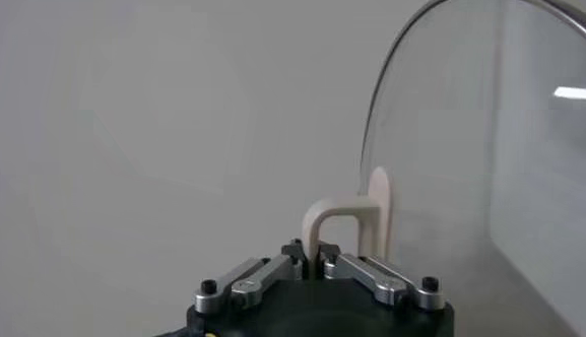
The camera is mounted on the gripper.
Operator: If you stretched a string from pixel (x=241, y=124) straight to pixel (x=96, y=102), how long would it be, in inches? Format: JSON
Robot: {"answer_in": 11.5}
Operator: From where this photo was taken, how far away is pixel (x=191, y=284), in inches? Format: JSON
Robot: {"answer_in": 29.7}
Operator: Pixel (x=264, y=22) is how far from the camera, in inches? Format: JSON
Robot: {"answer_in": 22.6}
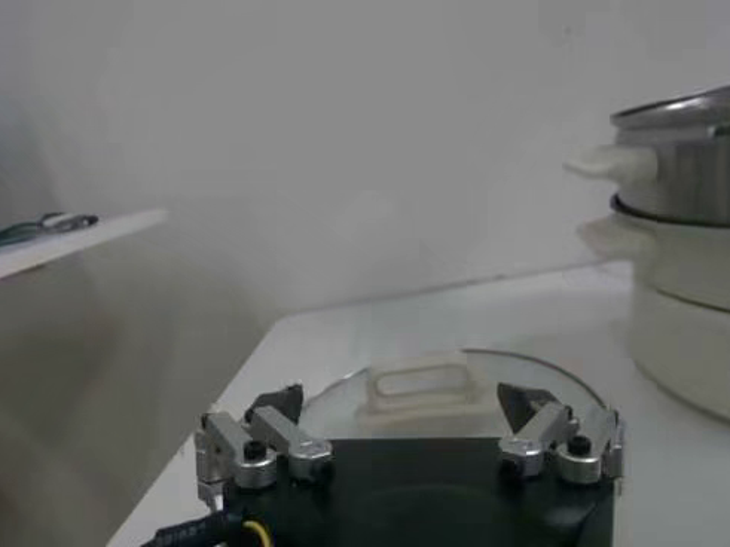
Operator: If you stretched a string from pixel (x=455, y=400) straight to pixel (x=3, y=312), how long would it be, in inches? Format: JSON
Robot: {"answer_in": 34.3}
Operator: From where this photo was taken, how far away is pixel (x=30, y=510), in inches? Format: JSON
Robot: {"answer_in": 39.4}
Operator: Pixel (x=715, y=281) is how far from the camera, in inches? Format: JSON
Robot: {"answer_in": 12.2}
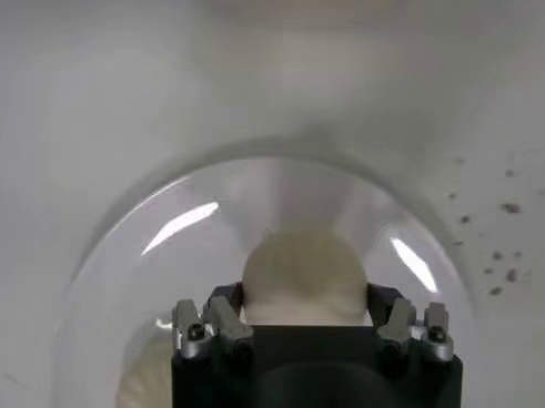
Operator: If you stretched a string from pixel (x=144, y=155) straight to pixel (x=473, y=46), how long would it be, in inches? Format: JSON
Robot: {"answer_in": 11.7}
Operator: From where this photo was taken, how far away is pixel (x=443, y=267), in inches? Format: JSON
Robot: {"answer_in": 10.7}
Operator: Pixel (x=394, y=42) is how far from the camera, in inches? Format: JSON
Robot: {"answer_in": 12.1}
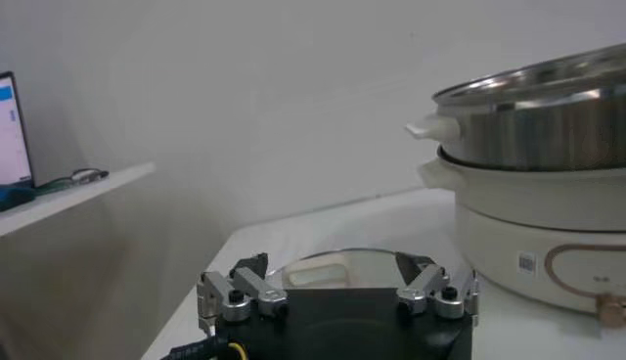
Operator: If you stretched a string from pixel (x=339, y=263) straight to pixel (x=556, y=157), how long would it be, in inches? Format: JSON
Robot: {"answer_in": 9.5}
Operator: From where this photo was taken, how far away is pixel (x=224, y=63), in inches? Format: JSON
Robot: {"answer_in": 27.4}
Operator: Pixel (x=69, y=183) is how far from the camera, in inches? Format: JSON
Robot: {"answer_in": 22.7}
